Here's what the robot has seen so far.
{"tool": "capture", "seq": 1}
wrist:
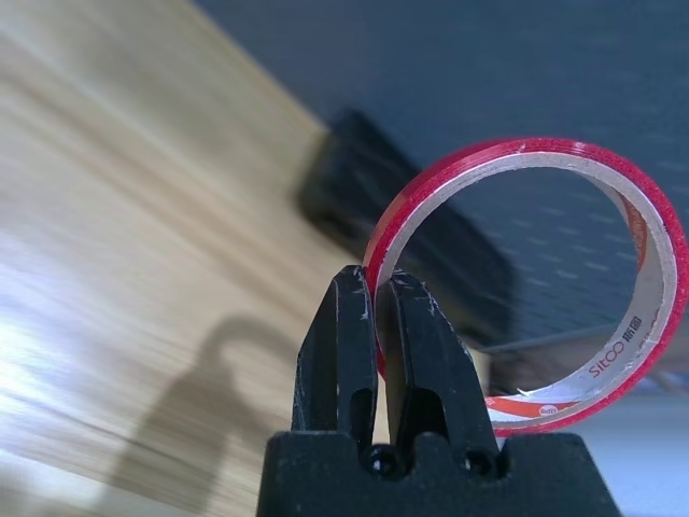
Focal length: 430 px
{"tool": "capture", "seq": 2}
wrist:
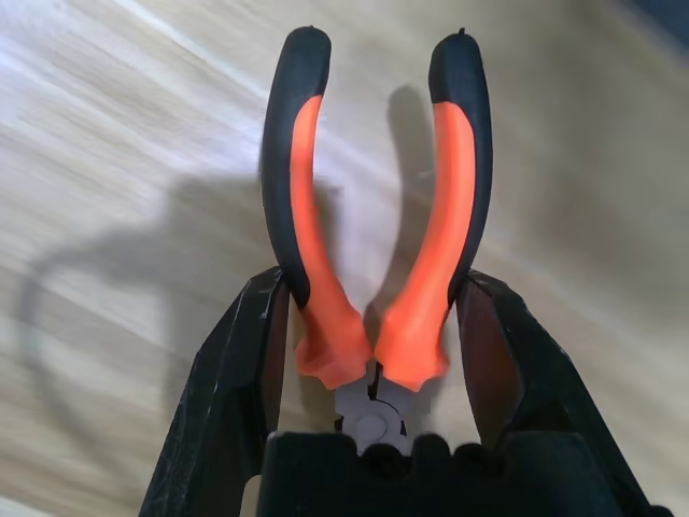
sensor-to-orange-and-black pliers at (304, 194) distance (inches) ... 4.2
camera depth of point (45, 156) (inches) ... 4.7
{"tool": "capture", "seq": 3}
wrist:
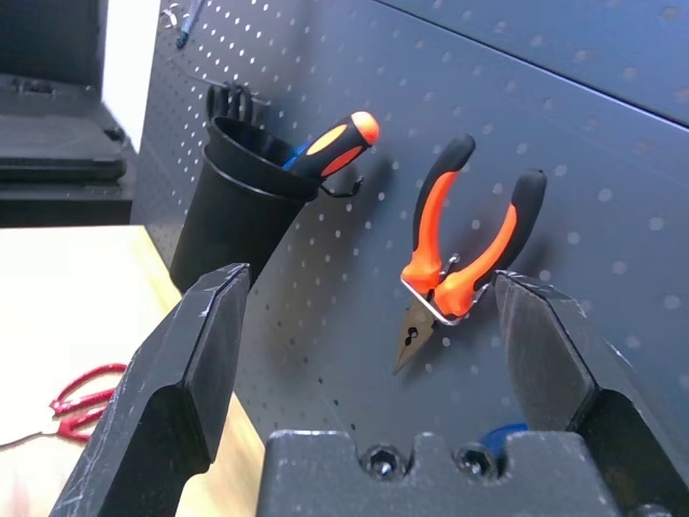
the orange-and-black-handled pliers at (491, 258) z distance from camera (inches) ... 8.5
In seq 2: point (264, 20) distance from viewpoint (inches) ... 5.0
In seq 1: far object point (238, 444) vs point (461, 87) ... point (461, 87)
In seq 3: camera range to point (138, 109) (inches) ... 42.4
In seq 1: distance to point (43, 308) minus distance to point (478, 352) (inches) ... -7.3
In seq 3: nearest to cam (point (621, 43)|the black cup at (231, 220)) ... point (621, 43)
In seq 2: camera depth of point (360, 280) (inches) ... 5.3
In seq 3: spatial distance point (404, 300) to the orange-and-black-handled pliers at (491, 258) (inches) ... 3.6
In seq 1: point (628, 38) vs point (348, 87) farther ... point (348, 87)
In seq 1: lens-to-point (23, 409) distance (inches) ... 5.6
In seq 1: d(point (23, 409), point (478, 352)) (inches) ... 11.7
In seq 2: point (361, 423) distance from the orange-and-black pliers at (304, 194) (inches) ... 2.7
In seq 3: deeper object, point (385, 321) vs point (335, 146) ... point (385, 321)
